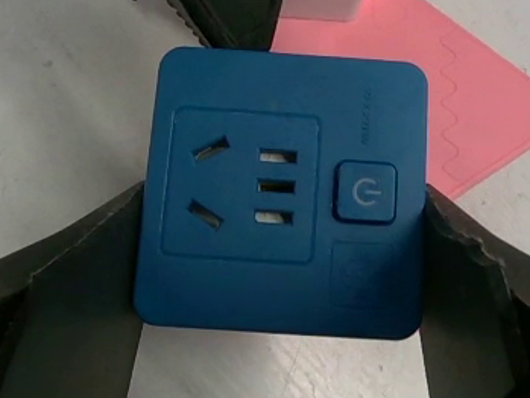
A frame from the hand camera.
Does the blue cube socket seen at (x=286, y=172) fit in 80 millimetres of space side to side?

yep

